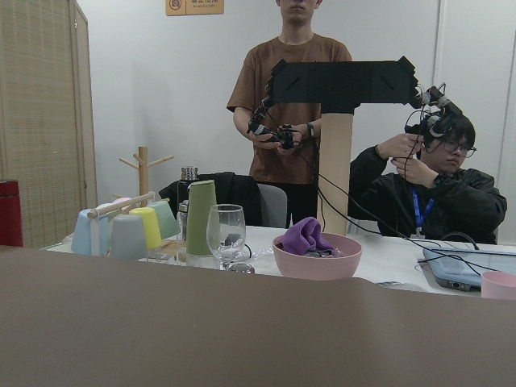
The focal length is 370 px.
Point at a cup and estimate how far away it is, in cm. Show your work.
Position in the image: (127, 234)
Opposite edges: (111, 237), (144, 237)
Size in the image = 144 − 111 = 33 px
Physical size ≈ 6.3 cm
Depth = focal length × physical size ÷ size in the image = 370 × 6.3 ÷ 33 = 70.6 cm
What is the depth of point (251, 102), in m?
1.673
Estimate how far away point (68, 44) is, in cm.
180.2
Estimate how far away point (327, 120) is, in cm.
115.2
